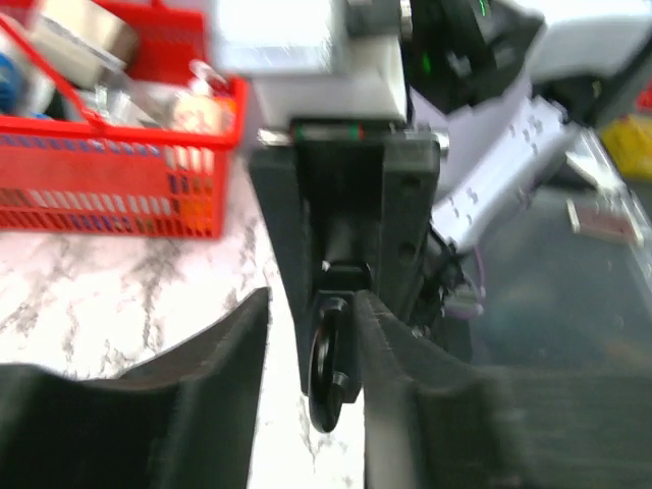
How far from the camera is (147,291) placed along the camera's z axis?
1.898ft

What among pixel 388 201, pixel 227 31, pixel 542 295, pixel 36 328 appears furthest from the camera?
pixel 542 295

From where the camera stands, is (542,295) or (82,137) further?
(542,295)

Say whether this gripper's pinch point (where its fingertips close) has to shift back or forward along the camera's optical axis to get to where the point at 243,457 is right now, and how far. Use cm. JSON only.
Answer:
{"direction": "back", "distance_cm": 4.5}

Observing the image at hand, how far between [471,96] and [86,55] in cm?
55.9

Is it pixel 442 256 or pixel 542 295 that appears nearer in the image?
pixel 442 256

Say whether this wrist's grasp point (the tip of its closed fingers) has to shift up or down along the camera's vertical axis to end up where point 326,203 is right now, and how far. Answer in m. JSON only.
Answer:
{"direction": "up", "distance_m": 0.041}

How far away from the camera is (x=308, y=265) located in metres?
0.185

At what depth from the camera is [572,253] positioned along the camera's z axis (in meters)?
0.770

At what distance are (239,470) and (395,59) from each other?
0.473ft

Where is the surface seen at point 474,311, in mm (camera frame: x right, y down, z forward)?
(236, 100, 644)

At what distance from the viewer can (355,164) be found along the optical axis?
0.552 ft

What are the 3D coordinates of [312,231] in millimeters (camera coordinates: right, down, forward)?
(-8, -8, 188)

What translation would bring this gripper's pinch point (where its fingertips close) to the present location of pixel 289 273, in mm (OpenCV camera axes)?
(-12, -7, 38)

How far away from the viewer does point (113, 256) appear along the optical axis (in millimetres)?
606

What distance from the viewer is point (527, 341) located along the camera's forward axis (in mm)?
631

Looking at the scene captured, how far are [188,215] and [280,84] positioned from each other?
18.54 inches

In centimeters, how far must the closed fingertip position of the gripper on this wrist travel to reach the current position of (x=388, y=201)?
5.0

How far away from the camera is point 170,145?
0.454m

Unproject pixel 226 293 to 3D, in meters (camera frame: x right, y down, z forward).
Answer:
(-0.153, 0.067, 0.599)

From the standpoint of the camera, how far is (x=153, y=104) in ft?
1.954

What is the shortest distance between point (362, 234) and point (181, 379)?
144mm

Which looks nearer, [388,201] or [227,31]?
[227,31]

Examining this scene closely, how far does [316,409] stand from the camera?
16.4cm

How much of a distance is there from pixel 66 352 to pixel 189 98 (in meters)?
0.385

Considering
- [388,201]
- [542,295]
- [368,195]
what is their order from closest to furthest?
[388,201] < [368,195] < [542,295]

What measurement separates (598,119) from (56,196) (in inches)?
25.92
